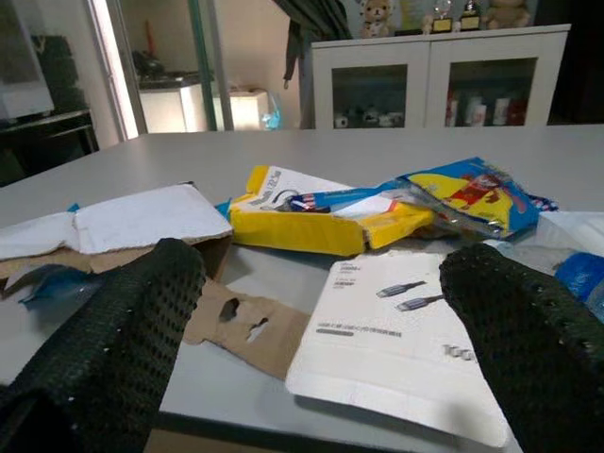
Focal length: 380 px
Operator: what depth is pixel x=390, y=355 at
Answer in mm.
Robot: About 190 mm.
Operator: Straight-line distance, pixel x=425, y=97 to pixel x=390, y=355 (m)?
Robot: About 1.07 m, straight-line.
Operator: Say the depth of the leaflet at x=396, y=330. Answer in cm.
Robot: I'd estimate 20 cm.
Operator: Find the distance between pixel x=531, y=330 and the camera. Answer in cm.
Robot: Estimated at 7 cm.
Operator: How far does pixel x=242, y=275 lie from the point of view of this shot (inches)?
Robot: It's about 12 in away.
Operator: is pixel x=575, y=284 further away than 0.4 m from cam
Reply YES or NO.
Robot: NO
